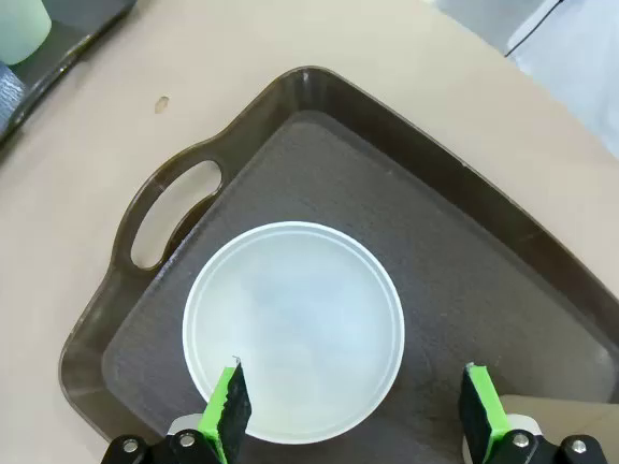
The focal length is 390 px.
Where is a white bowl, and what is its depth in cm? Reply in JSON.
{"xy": [292, 299], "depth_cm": 22.3}
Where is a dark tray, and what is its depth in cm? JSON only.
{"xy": [492, 293], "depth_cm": 26.5}
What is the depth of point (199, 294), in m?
0.187
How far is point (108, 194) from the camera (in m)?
0.245
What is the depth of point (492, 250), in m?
0.270
